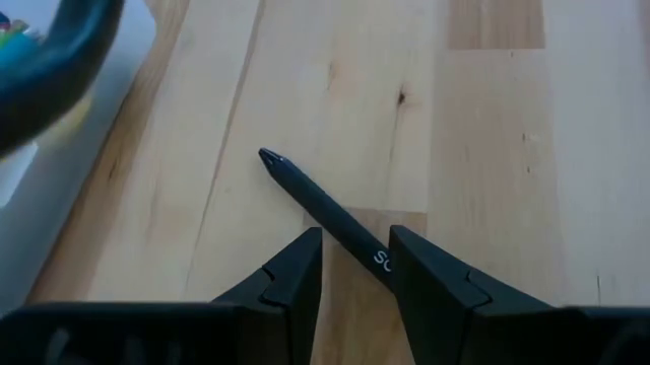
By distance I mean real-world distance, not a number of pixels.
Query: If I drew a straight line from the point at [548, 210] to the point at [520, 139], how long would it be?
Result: ~0.028 m
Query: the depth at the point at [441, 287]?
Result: ~0.067 m
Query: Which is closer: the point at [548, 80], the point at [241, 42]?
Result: the point at [548, 80]
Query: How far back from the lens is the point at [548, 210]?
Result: ~0.110 m
